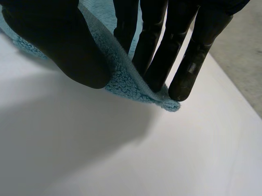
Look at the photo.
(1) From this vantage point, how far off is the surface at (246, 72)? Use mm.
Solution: 509 mm
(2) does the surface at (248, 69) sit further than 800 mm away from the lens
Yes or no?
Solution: no
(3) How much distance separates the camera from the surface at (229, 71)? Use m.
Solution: 0.536 m
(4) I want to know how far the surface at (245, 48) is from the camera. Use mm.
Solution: 495 mm
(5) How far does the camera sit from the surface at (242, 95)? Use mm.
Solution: 529 mm
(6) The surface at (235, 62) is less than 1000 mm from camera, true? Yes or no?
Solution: yes
